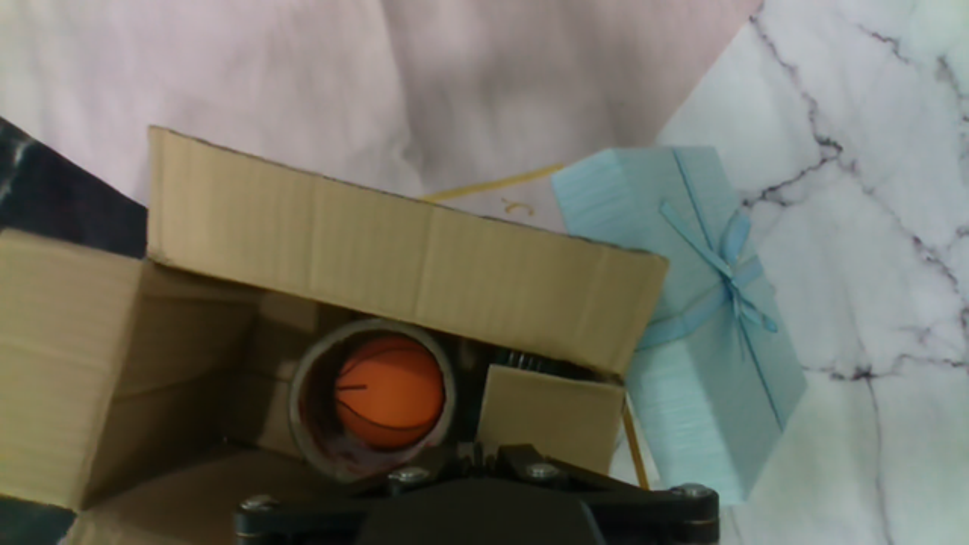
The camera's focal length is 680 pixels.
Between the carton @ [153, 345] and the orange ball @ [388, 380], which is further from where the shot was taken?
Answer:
the orange ball
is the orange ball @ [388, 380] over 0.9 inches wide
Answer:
yes
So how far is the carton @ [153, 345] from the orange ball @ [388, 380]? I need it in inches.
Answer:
Straight line: 4.4 inches.
